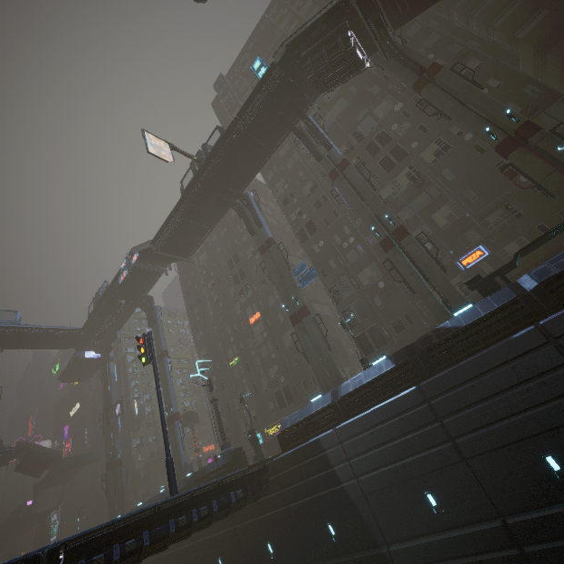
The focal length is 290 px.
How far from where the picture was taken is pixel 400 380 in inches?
641

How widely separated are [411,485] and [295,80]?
32299mm

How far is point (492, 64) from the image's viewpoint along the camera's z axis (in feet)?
80.0

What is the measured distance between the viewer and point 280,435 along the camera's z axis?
69.4 feet

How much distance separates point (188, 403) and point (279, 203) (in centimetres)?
5773

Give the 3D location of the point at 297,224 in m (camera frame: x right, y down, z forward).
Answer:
(1.90, -7.06, 35.90)

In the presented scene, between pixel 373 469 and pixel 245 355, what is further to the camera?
pixel 245 355

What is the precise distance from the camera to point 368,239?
1225 inches

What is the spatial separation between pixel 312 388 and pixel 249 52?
5913 centimetres

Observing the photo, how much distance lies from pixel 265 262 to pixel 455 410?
21.5 meters

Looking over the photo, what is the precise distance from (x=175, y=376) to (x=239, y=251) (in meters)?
46.9

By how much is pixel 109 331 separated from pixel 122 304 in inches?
366

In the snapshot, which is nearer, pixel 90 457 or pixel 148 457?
pixel 90 457

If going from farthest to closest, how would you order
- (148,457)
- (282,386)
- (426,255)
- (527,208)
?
(148,457) → (282,386) → (527,208) → (426,255)

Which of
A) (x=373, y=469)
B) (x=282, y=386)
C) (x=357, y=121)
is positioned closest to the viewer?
(x=373, y=469)

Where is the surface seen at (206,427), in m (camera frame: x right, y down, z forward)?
(-19.29, 37.40, 74.40)

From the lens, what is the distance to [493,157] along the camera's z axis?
2446 cm

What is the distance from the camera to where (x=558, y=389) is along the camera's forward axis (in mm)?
11688

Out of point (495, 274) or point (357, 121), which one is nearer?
point (495, 274)

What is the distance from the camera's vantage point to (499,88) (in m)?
23.7

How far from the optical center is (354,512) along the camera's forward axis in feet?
53.9

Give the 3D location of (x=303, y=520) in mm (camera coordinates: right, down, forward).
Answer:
(1382, 15182, 18433)

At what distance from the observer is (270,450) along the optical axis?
35196 mm
